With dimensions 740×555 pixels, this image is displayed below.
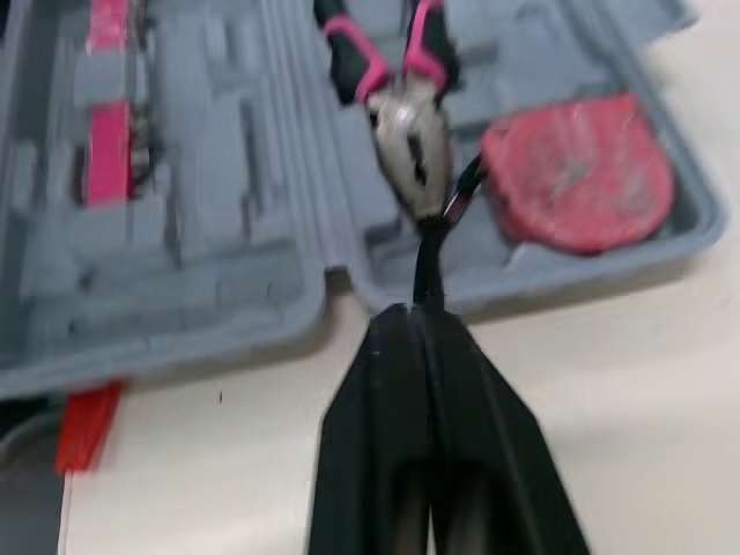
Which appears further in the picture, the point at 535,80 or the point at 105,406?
the point at 535,80

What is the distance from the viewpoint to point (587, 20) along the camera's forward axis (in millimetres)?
185

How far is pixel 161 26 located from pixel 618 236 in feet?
0.702

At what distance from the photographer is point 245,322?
0.453 feet

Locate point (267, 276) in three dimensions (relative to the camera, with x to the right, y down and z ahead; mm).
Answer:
(-34, 0, 150)

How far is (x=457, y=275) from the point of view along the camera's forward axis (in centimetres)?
14.6

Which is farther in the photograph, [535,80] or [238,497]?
[535,80]

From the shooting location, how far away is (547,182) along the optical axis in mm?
152

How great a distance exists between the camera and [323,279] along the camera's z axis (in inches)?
5.56

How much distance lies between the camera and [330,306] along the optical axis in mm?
153

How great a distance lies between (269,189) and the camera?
0.164 m

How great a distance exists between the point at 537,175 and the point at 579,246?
1.14 inches

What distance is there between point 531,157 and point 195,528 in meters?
0.158

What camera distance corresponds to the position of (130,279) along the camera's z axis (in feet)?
0.502

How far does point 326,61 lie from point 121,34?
9.5cm

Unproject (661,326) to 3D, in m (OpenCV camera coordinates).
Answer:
(0.091, 0.015, 0.139)

